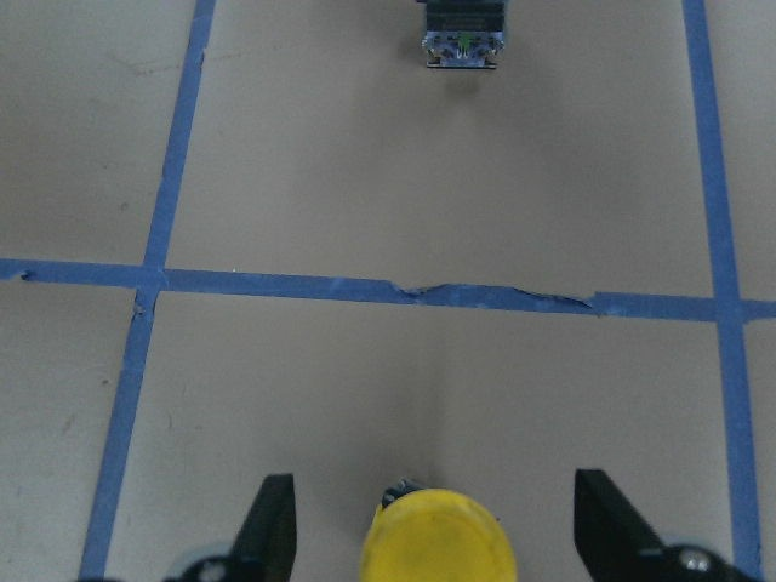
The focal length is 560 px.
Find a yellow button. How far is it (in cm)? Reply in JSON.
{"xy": [435, 554], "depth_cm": 17.3}
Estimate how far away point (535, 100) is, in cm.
25.3
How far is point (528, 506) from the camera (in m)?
0.21
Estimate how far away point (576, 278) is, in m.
0.23
